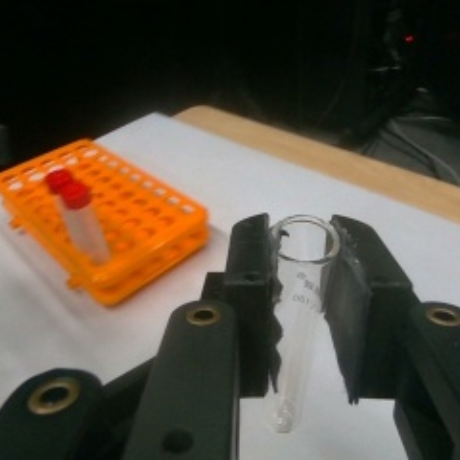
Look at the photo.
[INFO] breadth of the red-capped graduated tube at (81, 223) (inches): 0.9
[INFO] camera-to-orange rack distance (inches): 15.2
